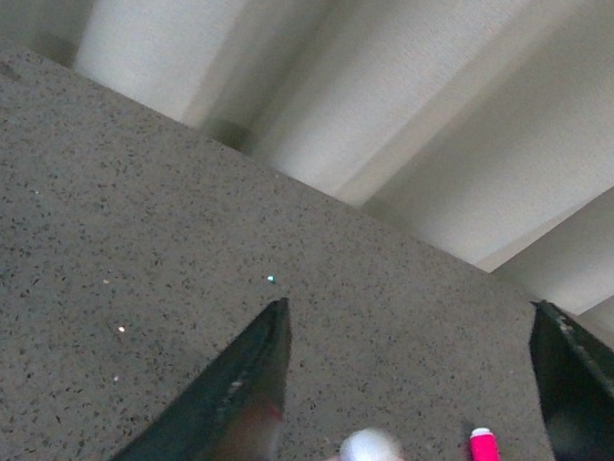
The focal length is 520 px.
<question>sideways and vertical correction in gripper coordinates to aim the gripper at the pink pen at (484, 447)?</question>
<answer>Move the gripper 7.1cm to the right and 22.5cm down.</answer>
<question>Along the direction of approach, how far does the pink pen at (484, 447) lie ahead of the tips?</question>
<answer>13.2cm from the fingertips.</answer>
